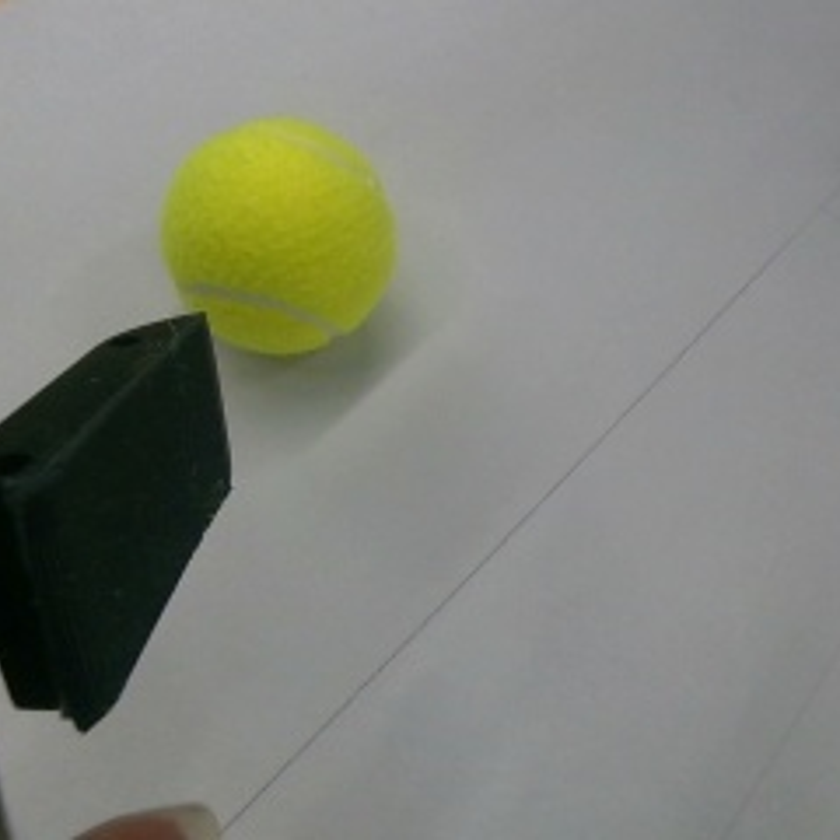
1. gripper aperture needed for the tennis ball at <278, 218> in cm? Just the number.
6.2
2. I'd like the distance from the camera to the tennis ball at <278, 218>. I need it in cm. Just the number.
19.3
